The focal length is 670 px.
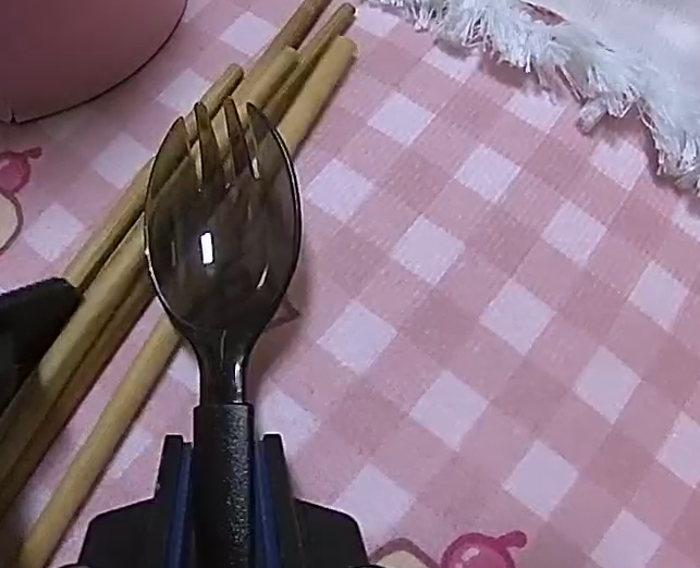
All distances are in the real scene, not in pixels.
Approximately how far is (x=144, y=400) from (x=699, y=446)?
0.393 feet

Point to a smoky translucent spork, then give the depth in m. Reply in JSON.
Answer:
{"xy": [218, 237], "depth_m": 0.132}

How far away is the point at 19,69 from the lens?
0.474ft

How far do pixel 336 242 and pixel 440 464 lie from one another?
0.05m

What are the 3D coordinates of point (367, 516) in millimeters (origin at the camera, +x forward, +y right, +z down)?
(126, 4, 45)

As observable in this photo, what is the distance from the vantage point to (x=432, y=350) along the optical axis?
0.14 metres

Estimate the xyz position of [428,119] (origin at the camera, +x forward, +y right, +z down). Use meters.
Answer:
(0.157, 0.019, -0.039)

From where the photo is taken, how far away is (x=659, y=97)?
0.15 meters

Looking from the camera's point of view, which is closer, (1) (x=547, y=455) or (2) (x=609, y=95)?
(1) (x=547, y=455)

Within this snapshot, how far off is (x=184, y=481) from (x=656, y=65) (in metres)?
0.15

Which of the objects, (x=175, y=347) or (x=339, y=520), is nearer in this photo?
(x=339, y=520)

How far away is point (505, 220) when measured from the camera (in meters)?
0.15

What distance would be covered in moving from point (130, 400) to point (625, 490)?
105 millimetres

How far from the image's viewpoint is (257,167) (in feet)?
0.46

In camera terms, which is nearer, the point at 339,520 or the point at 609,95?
the point at 339,520

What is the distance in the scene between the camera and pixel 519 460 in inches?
5.09

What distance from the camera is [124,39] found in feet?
0.51

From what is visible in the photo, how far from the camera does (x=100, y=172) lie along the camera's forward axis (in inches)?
6.11
